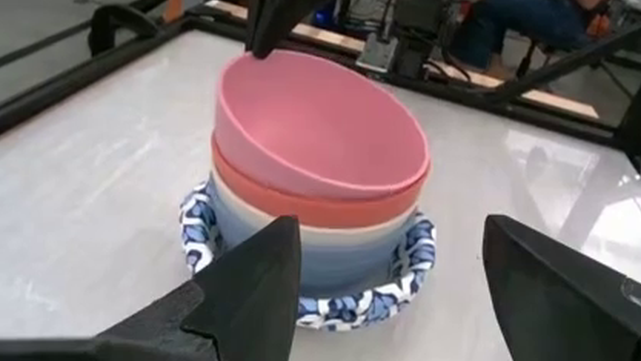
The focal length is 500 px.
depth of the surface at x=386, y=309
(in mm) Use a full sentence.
From the lens, the surface at x=386, y=309 is about 320 mm away.
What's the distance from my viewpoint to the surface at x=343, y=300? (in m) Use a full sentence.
The estimated depth of the surface at x=343, y=300 from the camera is 0.307 m.
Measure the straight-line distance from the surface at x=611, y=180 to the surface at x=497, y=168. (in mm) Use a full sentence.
Taking depth into account, the surface at x=611, y=180 and the surface at x=497, y=168 are 173 mm apart.
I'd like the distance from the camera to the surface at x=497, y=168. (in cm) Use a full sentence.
The surface at x=497, y=168 sits 63.2 cm from the camera.
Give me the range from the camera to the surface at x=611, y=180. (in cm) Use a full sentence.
Relative to the camera, the surface at x=611, y=180 sits at a depth of 66.0 cm.
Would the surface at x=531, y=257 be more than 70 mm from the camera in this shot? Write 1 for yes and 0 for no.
1
